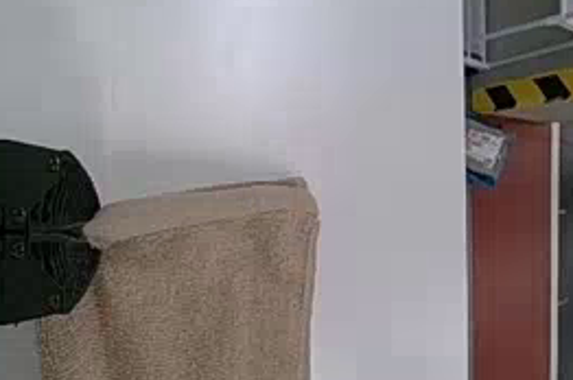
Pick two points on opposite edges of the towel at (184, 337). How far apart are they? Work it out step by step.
Real span ~ 15.3 cm
Edges: (40, 337), (307, 337)
Span in the image = 307 - 40 = 267 px
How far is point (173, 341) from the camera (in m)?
0.25
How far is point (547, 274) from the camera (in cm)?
260.0
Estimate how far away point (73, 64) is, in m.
0.21
